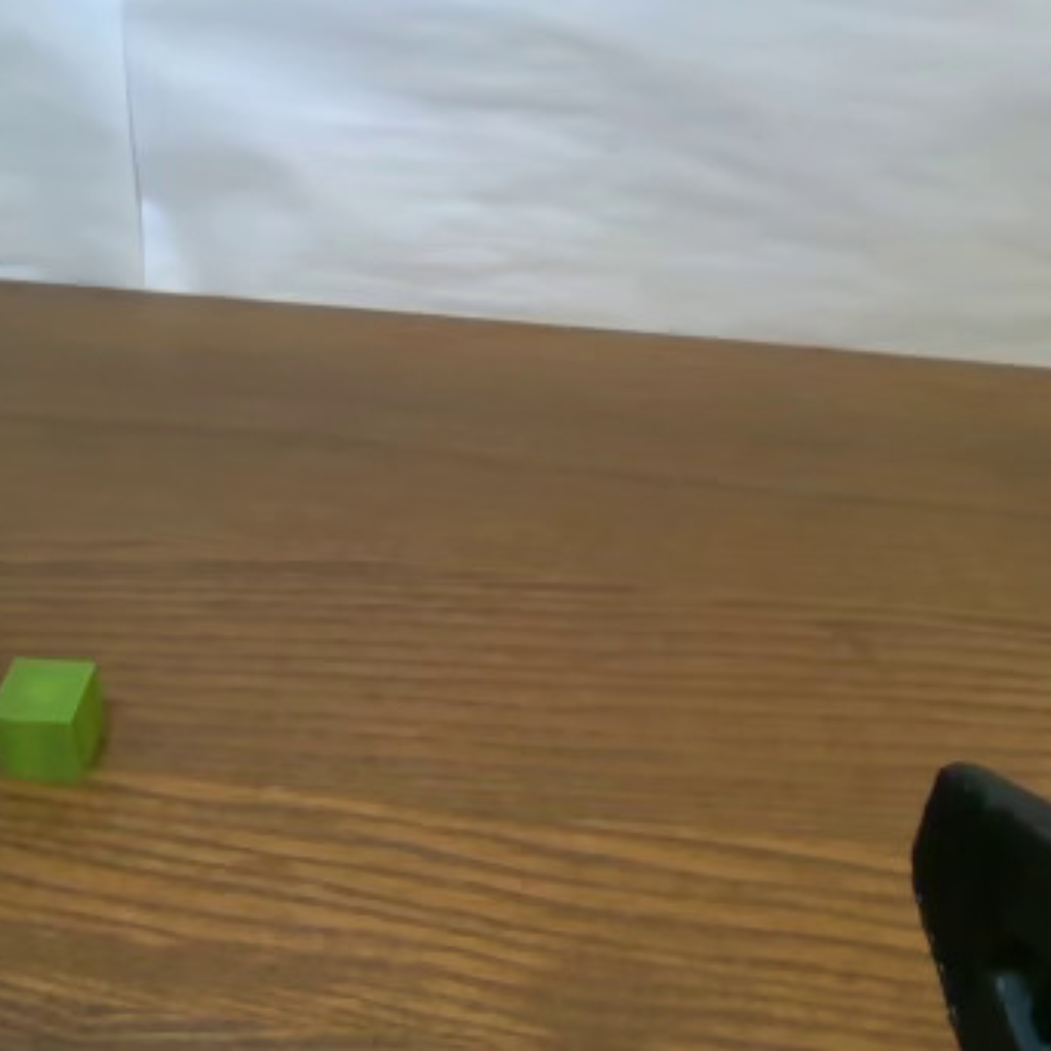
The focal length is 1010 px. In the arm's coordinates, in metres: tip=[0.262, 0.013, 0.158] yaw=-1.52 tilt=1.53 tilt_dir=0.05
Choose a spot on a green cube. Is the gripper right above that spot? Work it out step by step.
Green cube: at (47, 716)
Where the gripper would land: below the picture
Gap right in the picture: about -0.109 m
Gap up in the picture: about 0.158 m
Picture right, in the arm's axes = (cos(yaw), sin(yaw)) = (cos(-1.52), sin(-1.52)) = (0.051, -0.999)
Picture up, in the arm's axes = (-sin(yaw), cos(yaw)) = (0.999, 0.051)
Move = gap right * picture right + gap up * picture up = -0.109 * (0.051, -0.999) + 0.158 * (0.999, 0.051) = (0.152, 0.117) m
Target = tip + move = (0.262, 0.013) + (0.152, 0.117) = (0.414, 0.130) m
Length of the move = sqrt(0.152^2 + 0.117^2) = 0.192 m
Lined up (within 0.02 m)? 0.192 >= 0.02, so no
